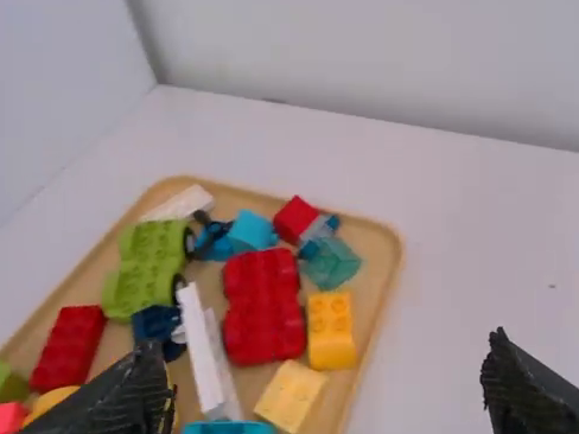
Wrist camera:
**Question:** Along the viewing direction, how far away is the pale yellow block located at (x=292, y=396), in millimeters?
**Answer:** It's about 305 millimeters away.

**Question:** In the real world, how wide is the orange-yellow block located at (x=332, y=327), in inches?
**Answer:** 1.3 inches

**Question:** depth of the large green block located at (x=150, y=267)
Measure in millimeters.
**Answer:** Estimated at 385 millimeters.

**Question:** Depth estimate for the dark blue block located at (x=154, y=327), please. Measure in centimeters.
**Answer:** Roughly 33.4 centimeters from the viewpoint.

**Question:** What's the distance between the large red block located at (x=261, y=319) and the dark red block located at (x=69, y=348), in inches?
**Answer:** 5.7 inches or so.

